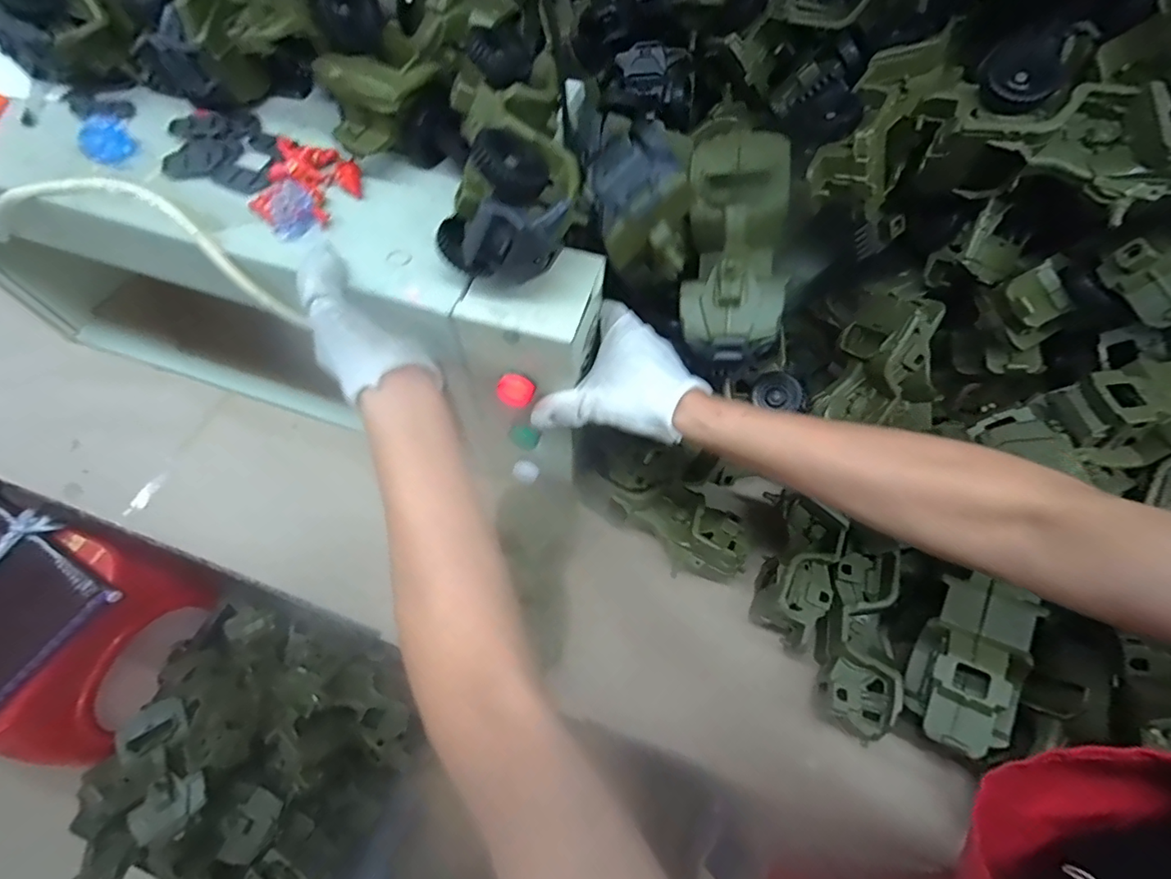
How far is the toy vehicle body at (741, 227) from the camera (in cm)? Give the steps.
Endpoints: (741, 129), (731, 349)
Actual size ~ 18.1 cm
Apparent size = sqrt((741 - 731)**2 + (349 - 129)**2) = 220 px
Focal length ~ 530 px
Distance = focal length * actual size / apparent size = 530 * 18.1 / 220 = 43.6 cm
